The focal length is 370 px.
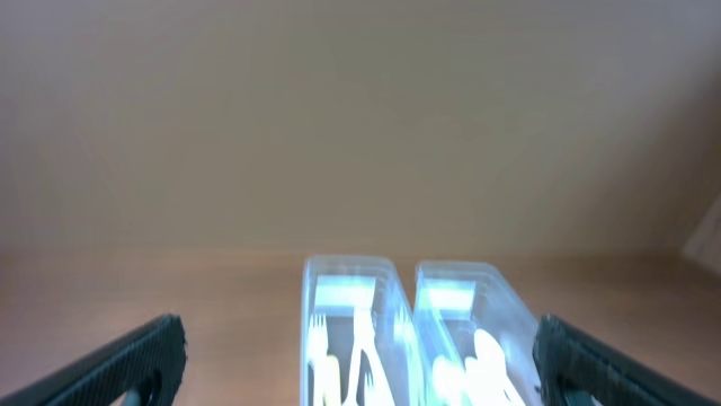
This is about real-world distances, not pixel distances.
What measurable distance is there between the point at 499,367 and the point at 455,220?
0.32 metres

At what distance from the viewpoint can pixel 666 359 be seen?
0.58 meters

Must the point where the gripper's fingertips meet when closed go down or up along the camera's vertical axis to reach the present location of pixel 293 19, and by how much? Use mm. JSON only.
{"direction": "up", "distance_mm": 308}

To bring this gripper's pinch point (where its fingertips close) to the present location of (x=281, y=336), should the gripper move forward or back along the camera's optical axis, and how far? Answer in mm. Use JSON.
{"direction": "forward", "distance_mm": 432}

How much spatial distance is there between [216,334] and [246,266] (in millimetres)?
170

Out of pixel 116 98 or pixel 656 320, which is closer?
pixel 116 98

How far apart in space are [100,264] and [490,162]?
733 millimetres

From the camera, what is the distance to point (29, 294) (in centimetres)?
54.3

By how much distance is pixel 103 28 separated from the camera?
1.652ft

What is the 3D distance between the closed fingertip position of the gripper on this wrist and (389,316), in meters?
0.51

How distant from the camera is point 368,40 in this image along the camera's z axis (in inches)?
22.60

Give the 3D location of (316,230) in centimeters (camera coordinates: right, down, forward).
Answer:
(-8.7, 5.1, 70.9)

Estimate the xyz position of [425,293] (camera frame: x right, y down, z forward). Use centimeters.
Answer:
(9.9, 13.8, 56.6)

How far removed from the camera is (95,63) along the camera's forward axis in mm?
520

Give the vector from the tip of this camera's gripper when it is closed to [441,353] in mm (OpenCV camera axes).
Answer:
(117, 182, 431)

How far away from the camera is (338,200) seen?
2.259ft

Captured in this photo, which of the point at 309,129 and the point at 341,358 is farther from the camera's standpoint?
the point at 309,129

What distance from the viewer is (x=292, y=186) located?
0.66 metres

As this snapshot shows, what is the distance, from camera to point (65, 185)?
58.6 centimetres

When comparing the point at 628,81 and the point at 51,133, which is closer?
the point at 51,133

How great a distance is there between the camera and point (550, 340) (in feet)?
0.29

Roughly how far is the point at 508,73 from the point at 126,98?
2.048ft

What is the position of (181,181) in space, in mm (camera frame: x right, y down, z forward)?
(-304, -39, 619)

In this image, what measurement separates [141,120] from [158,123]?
0.080ft

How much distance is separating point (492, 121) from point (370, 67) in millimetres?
254

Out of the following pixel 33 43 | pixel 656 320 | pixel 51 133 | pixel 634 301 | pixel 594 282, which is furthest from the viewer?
pixel 594 282

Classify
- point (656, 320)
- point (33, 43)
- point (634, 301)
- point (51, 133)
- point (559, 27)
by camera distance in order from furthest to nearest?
1. point (634, 301)
2. point (656, 320)
3. point (559, 27)
4. point (51, 133)
5. point (33, 43)
